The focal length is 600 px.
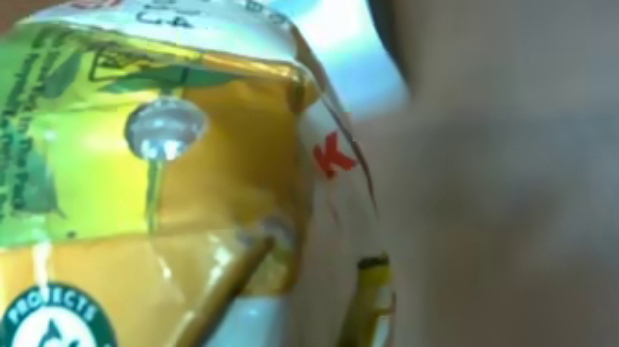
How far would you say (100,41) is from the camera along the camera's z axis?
70 mm

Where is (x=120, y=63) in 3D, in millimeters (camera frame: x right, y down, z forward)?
(-22, -13, 66)

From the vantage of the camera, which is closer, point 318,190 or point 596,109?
point 318,190

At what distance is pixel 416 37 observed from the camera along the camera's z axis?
25.5 cm

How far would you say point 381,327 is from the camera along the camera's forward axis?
0.272ft

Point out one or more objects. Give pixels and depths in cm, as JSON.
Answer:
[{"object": "carton", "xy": [162, 223], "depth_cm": 5.6}]

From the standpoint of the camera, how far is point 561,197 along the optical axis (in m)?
0.227

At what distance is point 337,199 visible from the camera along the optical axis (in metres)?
0.077

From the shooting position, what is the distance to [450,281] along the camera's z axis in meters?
0.239

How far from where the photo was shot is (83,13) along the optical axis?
7.7 cm

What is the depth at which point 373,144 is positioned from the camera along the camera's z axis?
25.7 cm

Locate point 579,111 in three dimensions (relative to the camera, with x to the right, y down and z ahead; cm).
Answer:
(9.6, -2.3, 22.8)

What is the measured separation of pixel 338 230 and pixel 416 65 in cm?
19.0

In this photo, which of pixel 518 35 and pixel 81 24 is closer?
pixel 81 24

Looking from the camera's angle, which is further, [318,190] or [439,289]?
[439,289]

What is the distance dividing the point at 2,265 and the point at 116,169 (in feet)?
0.050

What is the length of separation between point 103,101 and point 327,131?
29 millimetres
